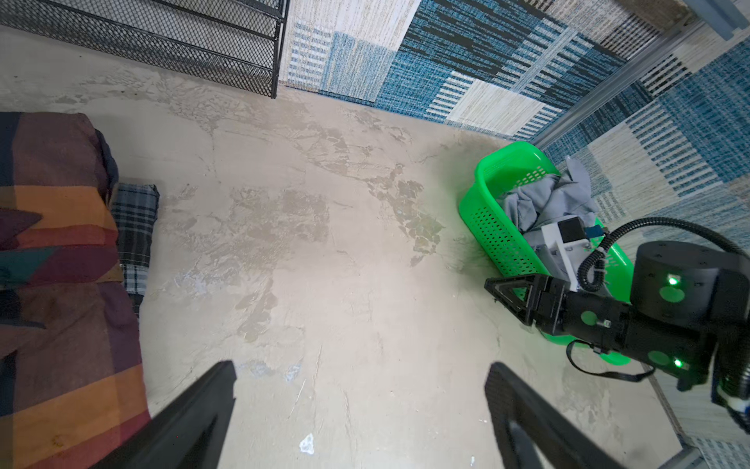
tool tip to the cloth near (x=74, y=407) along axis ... 5.6 cm.
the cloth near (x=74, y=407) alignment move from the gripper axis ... 20.5 cm to the left; 10.8 cm down.
